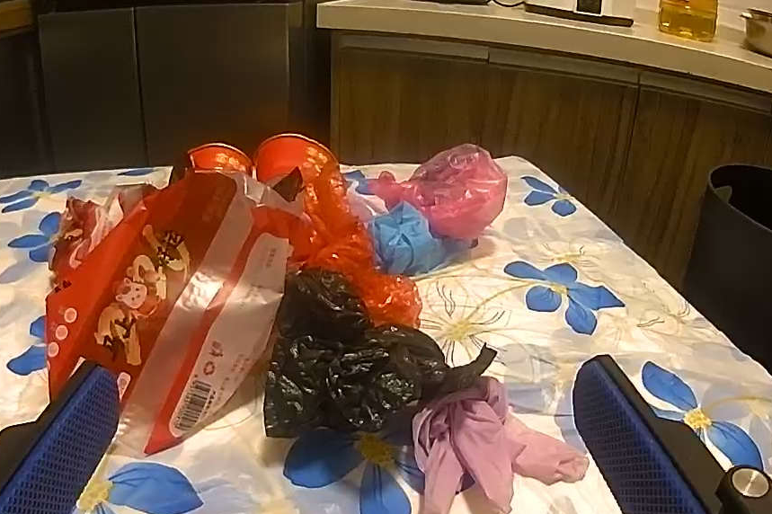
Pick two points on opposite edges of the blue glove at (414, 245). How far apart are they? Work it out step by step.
True span ≈ 5.4 cm
Edge pixels: (398, 207), (425, 272)
Apparent span = √((425 - 398)² + (272 - 207)²) = 70 px
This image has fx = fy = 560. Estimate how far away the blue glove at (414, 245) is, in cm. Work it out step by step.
Distance = focal length × true span / apparent span = 560 × 5.4 / 70 = 43.2 cm
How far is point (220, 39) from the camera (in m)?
1.009
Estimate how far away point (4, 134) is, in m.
1.271
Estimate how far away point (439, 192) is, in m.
0.436
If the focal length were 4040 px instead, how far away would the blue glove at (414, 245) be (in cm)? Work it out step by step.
Distance = focal length × true span / apparent span = 4040 × 5.4 / 70 = 311.7 cm
